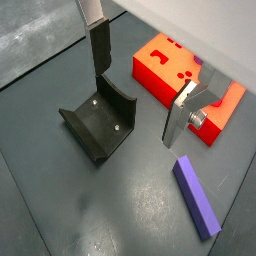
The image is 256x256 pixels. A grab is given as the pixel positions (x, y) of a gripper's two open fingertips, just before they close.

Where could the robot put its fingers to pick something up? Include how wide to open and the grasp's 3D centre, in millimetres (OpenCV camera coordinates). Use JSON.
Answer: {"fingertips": [[173, 193], [212, 204]], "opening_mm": 67, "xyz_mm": [119, 94, 274]}

